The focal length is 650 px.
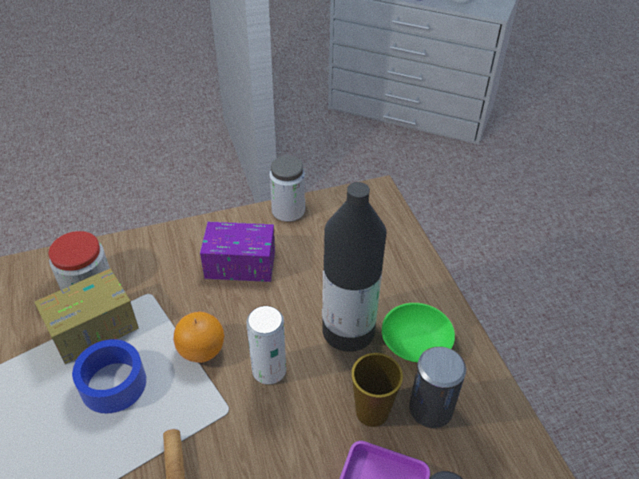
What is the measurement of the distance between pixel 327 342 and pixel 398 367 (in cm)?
17.9

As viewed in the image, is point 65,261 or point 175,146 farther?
point 175,146

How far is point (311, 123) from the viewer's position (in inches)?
102.85

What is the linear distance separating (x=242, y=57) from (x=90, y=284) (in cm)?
104.1

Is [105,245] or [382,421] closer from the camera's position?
[382,421]

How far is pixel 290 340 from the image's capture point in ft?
3.500

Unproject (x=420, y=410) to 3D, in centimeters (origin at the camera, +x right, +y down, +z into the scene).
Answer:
(14.5, 24.6, 93.7)

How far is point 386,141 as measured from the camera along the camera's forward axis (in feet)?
8.314

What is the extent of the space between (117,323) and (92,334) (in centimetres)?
4.0

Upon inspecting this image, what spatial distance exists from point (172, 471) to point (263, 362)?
0.194m

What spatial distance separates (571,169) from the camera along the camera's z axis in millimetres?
2427

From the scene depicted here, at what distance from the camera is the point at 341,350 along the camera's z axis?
105.2cm

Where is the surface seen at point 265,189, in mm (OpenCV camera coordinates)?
(-176, -163, 2132)

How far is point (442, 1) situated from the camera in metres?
2.254

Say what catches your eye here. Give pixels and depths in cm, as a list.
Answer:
- bottle (352, 271): 91.1 cm
- cup (376, 382): 96.5 cm
- can (267, 344): 92.9 cm
- jar (77, 258): 105.6 cm

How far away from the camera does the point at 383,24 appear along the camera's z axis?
7.617 feet

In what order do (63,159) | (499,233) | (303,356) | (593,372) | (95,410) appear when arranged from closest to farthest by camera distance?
(95,410) → (303,356) → (593,372) → (499,233) → (63,159)

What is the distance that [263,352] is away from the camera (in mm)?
943
